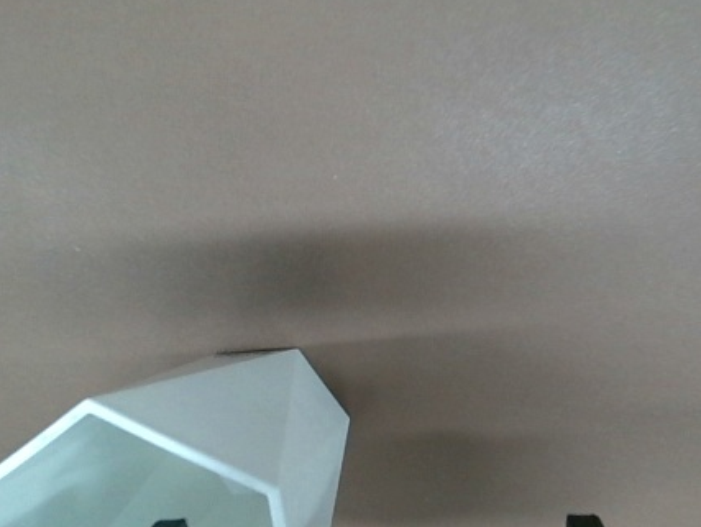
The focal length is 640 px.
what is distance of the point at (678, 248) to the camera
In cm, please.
20.1 cm

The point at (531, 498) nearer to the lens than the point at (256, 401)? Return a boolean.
false

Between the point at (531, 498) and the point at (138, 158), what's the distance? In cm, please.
18.5 cm

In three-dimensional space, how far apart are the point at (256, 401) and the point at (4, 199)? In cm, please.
13.3 cm

